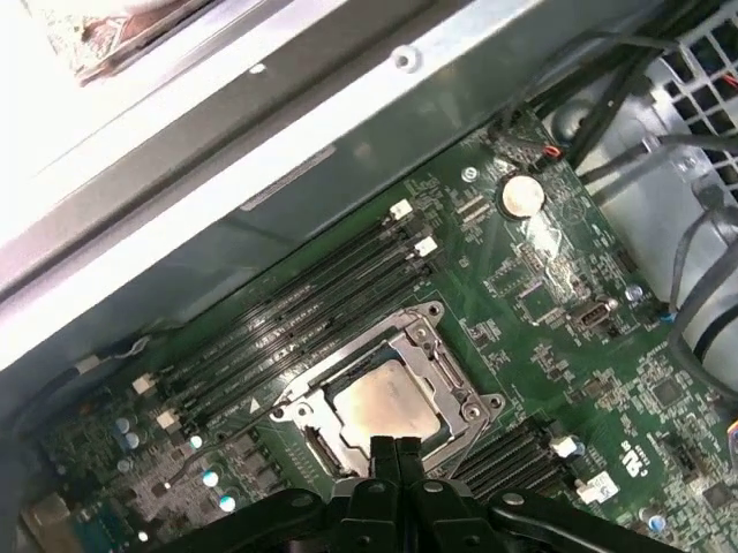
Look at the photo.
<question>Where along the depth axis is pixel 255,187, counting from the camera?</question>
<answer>3.2 in.</answer>
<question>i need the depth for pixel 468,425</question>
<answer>8.8 in.</answer>
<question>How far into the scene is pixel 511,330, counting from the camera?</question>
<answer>9.0 in.</answer>
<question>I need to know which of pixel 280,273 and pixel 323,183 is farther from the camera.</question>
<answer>Pixel 280,273.</answer>
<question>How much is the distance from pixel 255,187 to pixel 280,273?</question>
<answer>5.9 in.</answer>
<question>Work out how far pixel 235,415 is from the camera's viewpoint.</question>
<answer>9.1 in.</answer>
